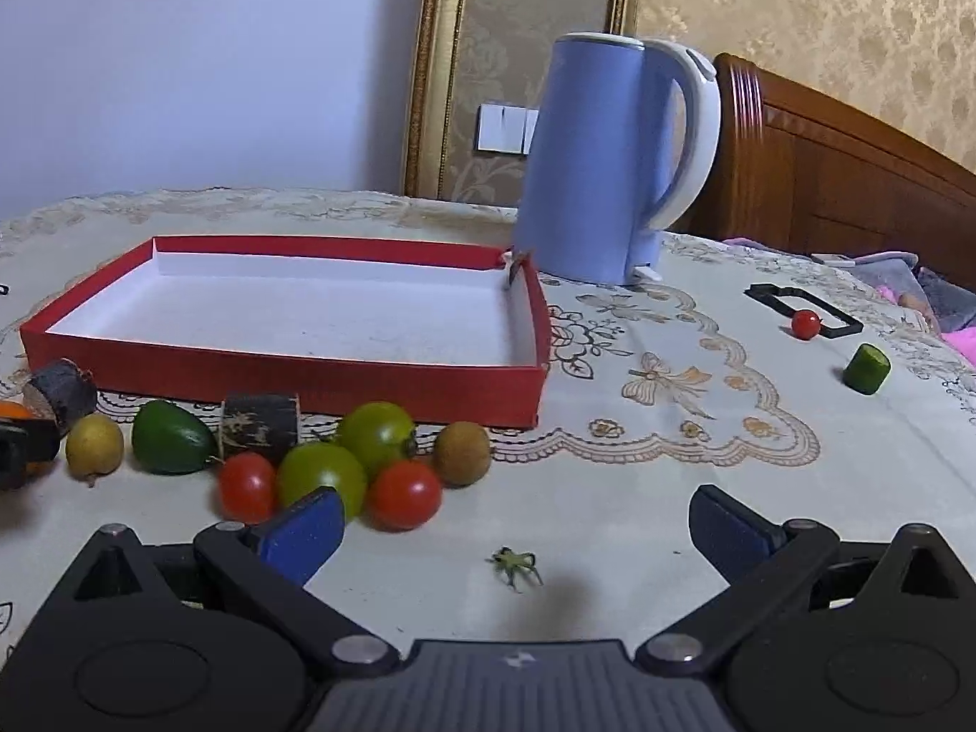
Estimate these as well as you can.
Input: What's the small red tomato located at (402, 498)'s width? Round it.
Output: 3 centimetres.
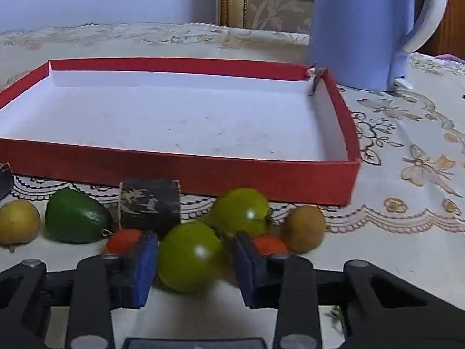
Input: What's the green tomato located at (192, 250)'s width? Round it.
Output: 3 centimetres.
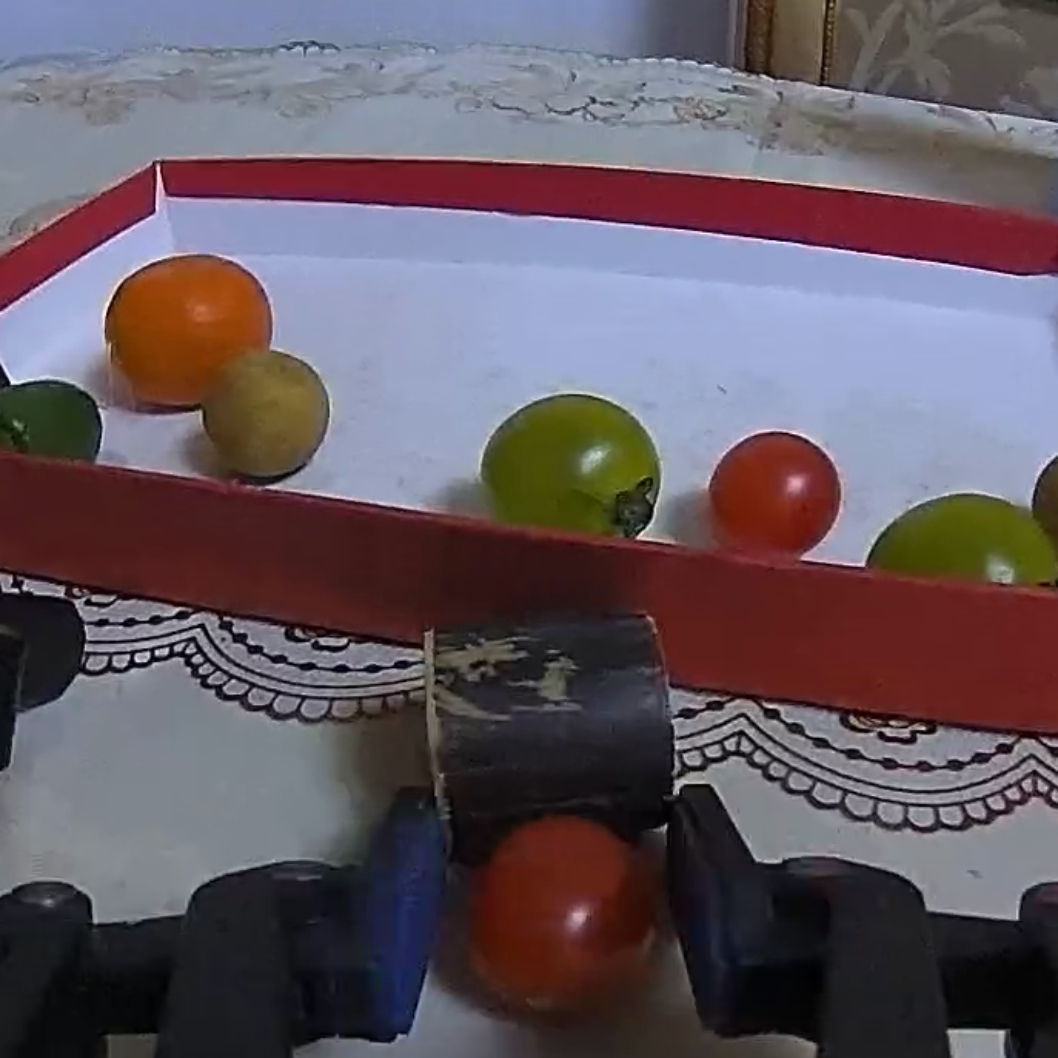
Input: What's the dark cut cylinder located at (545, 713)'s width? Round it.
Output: 3 centimetres.
